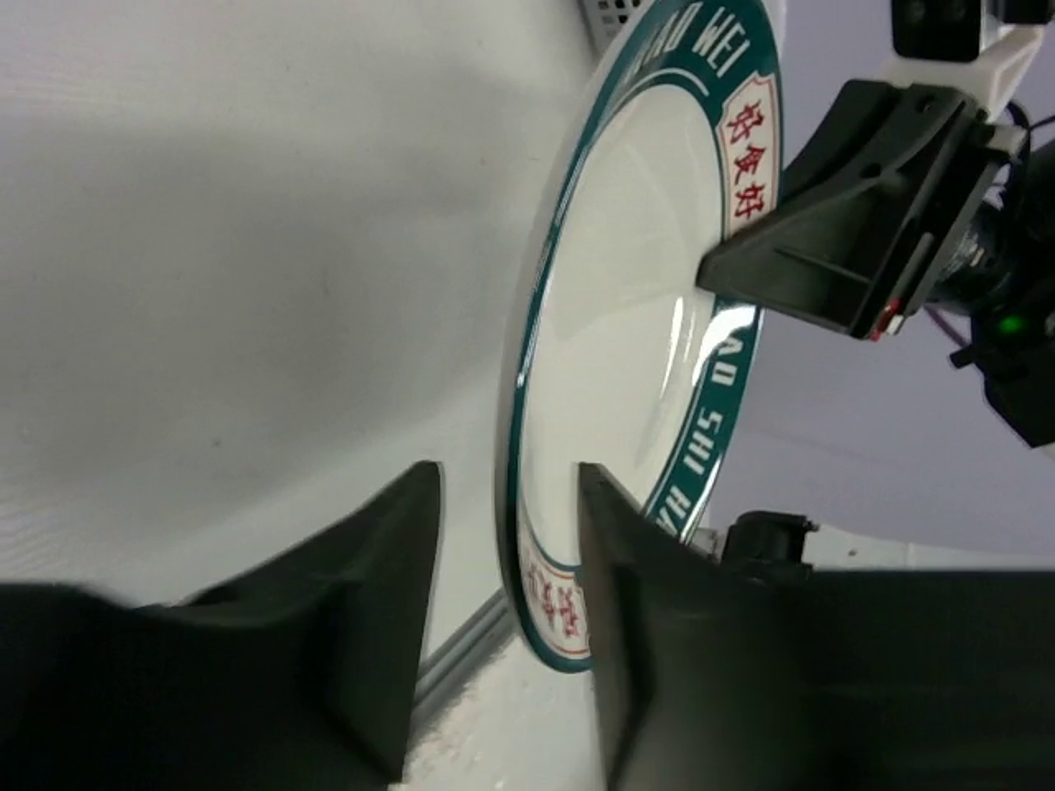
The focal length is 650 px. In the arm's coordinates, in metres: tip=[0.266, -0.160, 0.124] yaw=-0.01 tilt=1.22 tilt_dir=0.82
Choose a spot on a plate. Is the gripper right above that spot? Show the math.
Plate: at (635, 330)
Going straight down, the gripper lands at: (177, 434)
Offset right in the image ~ 0.078 m
Offset up in the image ~ 0.033 m
Image right, in the arm's axes = (cos(yaw), sin(yaw)) = (cos(-0.01), sin(-0.01)) = (1.000, -0.010)
Image up, in the arm's axes = (-sin(yaw), cos(yaw)) = (0.010, 1.000)
Move = offset right * image right + offset up * image up = 0.078 * (1.000, -0.010) + 0.033 * (0.010, 1.000) = (0.078, 0.032) m
New position = tip + move = (0.266, -0.160) + (0.078, 0.032) = (0.344, -0.128) m
Distance to move = sqrt(0.078**2 + 0.032**2) = 0.084 m
Lined up (within 0.02 m)? 0.084 >= 0.02, so no
